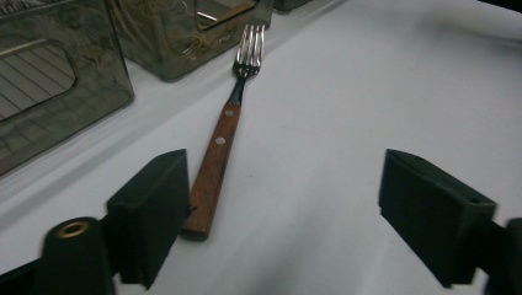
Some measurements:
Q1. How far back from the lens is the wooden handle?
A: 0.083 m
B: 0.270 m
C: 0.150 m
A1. C

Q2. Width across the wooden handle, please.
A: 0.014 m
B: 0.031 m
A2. A

